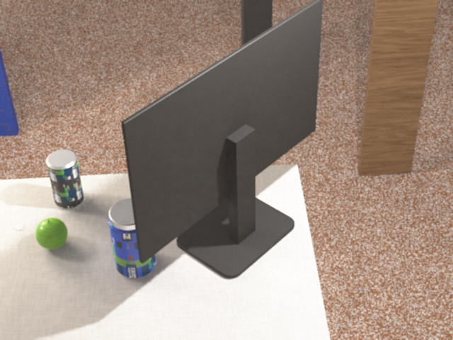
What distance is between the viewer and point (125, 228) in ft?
5.188

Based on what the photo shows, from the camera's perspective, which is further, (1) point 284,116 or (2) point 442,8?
(2) point 442,8

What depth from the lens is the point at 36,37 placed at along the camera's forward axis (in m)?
3.858

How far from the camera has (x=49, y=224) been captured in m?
1.709

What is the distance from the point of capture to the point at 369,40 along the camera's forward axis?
12.367 ft

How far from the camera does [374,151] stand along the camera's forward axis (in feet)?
9.781

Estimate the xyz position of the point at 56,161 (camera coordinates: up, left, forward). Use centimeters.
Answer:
(1.9, 36.4, 177.1)

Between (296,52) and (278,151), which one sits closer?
(296,52)

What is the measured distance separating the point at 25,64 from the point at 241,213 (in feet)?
7.491

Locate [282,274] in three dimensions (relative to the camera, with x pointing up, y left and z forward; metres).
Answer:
(-0.211, -0.114, 1.672)

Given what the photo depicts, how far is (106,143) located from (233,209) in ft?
5.424

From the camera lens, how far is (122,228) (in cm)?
158.3

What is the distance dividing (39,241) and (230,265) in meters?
0.397

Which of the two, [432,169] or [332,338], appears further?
[432,169]

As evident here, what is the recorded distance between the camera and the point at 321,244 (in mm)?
2793

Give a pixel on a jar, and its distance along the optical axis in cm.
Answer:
(127, 241), 160.0 cm

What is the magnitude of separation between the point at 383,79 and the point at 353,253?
0.590m

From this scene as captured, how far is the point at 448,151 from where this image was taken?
3.154 meters

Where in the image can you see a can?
(65,178)
